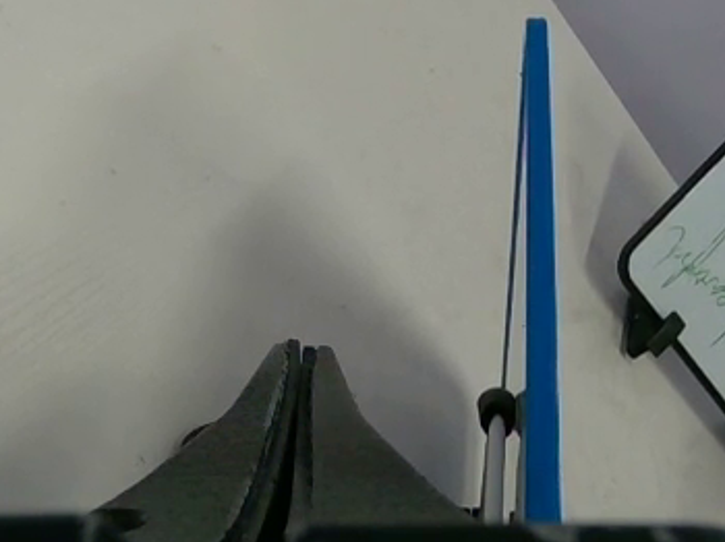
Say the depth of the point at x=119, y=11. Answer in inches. 13.0 in.
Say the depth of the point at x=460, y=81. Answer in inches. 21.0 in.
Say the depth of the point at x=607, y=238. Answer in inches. 23.5 in.
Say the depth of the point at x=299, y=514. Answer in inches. 3.0 in.
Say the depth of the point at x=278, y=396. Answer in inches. 4.5 in.
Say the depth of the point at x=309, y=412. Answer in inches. 4.2 in.
